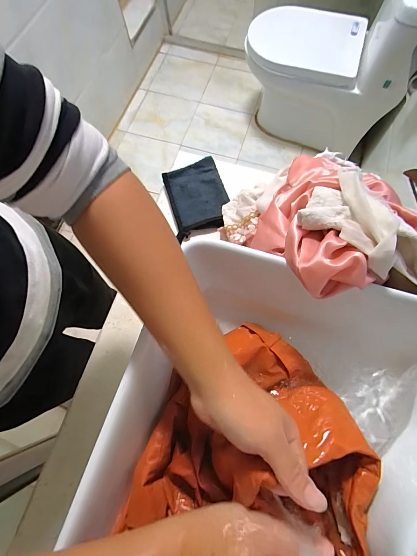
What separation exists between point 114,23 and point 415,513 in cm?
155.2

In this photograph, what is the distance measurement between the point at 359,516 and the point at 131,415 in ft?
0.82

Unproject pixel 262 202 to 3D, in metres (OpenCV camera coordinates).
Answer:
(0.078, -0.112, 0.407)

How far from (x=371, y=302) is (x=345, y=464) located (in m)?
0.18

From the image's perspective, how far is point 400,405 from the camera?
0.36 metres

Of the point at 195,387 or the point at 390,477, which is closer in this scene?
the point at 195,387

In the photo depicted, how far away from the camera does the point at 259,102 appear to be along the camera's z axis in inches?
55.66

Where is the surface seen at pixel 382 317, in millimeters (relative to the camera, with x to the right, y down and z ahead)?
(212, 46, 342)

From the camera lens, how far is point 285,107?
4.037 feet

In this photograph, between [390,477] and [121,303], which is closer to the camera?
[390,477]

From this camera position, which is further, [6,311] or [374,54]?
[374,54]

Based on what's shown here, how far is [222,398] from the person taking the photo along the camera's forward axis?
0.744 ft

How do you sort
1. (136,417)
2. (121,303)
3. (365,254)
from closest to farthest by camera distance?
(365,254) → (136,417) → (121,303)

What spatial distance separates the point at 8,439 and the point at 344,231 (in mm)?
827

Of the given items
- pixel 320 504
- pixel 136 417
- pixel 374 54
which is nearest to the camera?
pixel 320 504

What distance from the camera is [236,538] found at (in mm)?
223

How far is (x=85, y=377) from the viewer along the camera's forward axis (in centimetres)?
43.6

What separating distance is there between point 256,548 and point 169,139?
155.7cm

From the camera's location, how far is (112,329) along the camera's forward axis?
445mm

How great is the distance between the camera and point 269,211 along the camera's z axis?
355 mm

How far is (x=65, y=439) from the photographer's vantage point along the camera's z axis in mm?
420

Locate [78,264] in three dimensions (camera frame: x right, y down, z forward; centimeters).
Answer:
(-23.3, -2.9, 54.1)

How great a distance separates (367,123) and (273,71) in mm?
454
